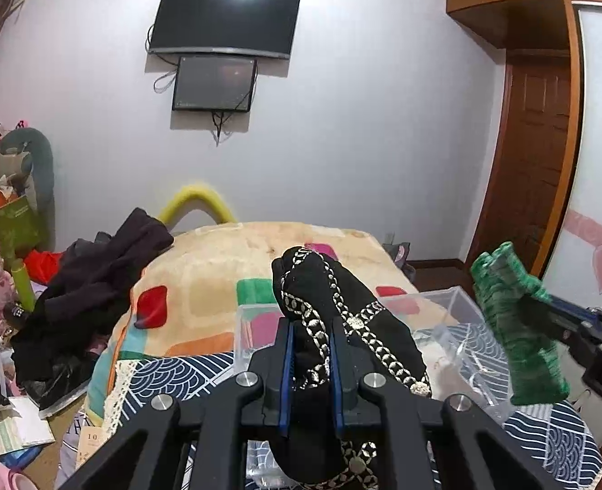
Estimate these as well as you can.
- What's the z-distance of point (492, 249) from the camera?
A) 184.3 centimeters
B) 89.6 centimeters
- A
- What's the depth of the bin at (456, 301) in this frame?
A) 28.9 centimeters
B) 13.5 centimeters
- A
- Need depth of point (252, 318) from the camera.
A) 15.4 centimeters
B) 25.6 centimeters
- B
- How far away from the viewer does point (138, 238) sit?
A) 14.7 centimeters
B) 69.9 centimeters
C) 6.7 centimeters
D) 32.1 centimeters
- B
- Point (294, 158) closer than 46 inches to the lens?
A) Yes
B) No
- B
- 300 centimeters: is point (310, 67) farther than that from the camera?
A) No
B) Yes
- A
